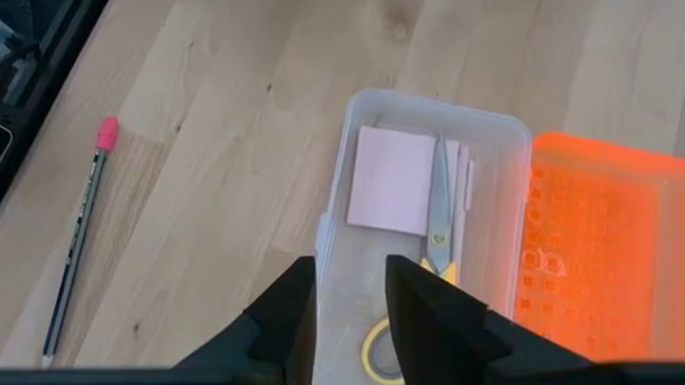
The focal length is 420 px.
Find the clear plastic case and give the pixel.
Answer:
(420,252)

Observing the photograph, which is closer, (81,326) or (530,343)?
(530,343)

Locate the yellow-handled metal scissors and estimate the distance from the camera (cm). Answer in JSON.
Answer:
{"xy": [437, 229], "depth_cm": 32.3}

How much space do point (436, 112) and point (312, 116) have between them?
97 mm

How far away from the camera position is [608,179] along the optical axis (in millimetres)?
350

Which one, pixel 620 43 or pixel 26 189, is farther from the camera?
pixel 620 43

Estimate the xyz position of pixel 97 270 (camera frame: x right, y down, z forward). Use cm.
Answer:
(-17.4, 5.6, 28.5)

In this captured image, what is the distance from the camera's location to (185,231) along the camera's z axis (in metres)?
0.30

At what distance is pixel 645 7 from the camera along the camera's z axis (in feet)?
1.29

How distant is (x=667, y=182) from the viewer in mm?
350

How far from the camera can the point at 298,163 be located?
12.65 inches

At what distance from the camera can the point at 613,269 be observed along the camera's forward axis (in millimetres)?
336

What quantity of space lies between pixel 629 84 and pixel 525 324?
0.742 feet

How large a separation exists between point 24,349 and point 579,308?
401 millimetres

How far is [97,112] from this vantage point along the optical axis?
0.31m

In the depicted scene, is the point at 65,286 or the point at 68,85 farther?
the point at 68,85

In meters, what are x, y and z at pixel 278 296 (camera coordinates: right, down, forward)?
(-0.012, 0.020, 0.079)

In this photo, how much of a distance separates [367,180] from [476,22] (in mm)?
170

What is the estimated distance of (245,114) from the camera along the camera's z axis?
323 mm
